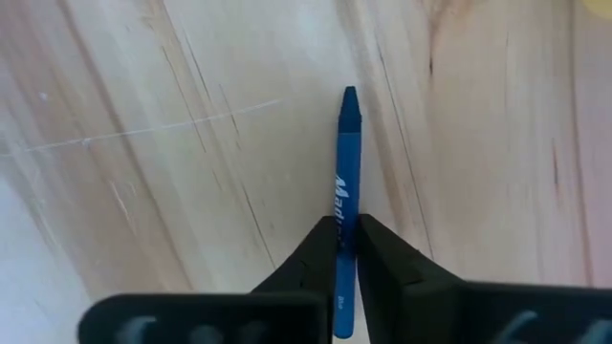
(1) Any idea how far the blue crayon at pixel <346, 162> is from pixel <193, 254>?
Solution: ~6.3 cm
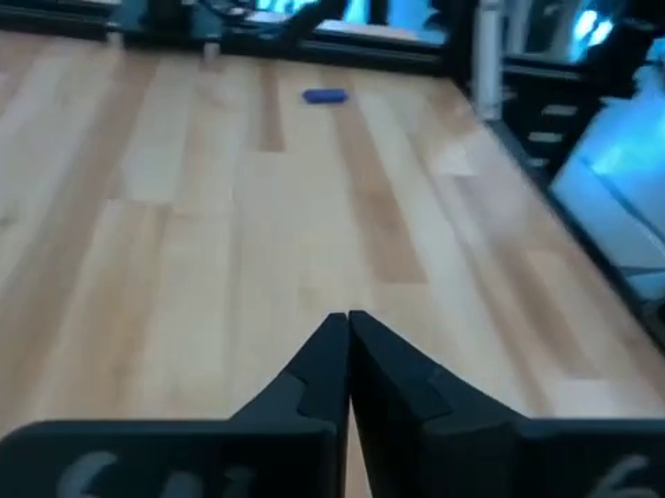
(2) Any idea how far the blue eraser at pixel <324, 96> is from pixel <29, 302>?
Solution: ~35.3 cm
